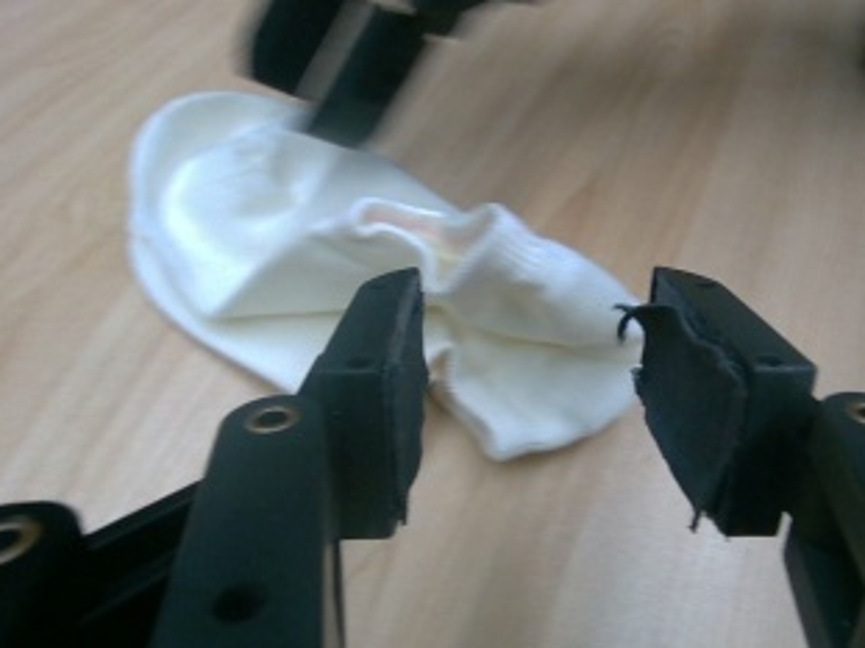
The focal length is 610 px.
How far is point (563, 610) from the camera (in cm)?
14.6
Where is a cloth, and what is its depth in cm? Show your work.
Position in the image: (276, 215)
Edges: (130, 170), (621, 409)
Size in pixels = sqrt((621 - 130)^2 + (409 - 170)^2) = 546 px
True size ≈ 16.9 cm
Distance = focal length * true size / size in pixels = 610 * 16.9 / 546 = 18.9 cm
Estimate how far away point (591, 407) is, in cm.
17.4
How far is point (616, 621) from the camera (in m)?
0.14
